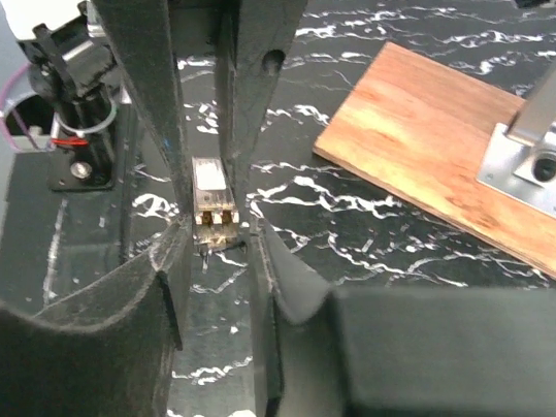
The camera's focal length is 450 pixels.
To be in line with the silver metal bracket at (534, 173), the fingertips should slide 31.3cm right.
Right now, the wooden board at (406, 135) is 42.7cm from the gripper tips.
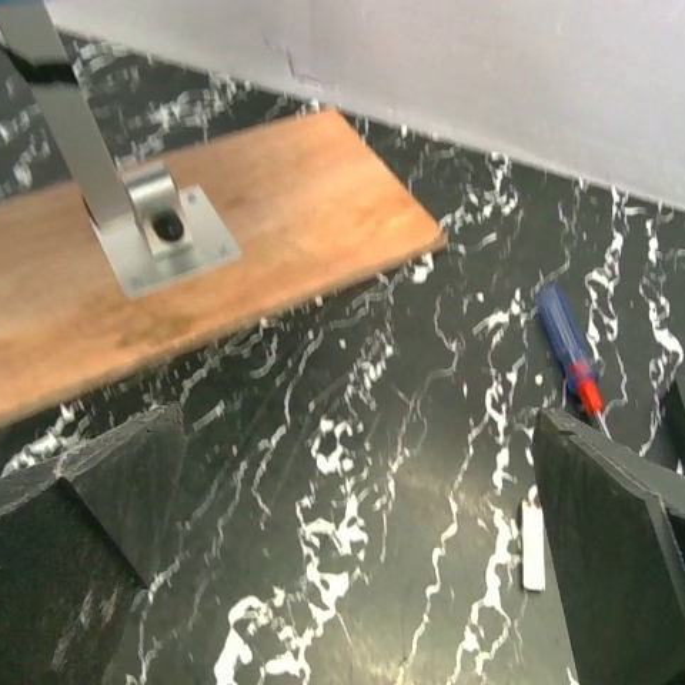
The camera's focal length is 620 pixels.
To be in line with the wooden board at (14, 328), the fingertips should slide 27.1cm left.
